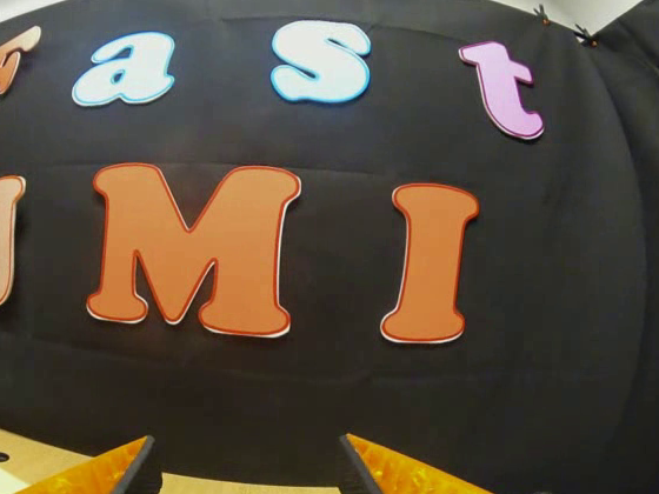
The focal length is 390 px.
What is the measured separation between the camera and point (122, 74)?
56.7cm

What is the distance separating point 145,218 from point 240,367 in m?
0.31

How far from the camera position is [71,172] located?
0.54 metres

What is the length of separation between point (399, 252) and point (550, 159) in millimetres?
401

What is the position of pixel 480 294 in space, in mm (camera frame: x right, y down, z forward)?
(262, 85, 604)

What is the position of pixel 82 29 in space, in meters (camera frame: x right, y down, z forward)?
(-0.494, -0.573, 0.569)

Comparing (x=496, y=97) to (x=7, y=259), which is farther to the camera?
(x=496, y=97)

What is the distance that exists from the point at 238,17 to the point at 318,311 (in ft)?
2.11

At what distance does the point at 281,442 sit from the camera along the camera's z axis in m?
0.56

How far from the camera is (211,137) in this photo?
0.57 meters

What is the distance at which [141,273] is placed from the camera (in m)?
0.54

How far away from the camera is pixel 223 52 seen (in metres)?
0.59

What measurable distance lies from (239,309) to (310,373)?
0.16m

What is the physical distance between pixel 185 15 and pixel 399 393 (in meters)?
0.90

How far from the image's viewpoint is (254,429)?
55.0cm

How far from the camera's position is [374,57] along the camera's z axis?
61.2cm

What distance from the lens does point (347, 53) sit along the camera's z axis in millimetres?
608

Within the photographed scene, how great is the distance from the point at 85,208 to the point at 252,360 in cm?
40.3

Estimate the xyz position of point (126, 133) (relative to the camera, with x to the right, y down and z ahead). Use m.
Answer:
(-0.336, -0.232, 0.554)

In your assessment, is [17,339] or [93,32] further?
[93,32]
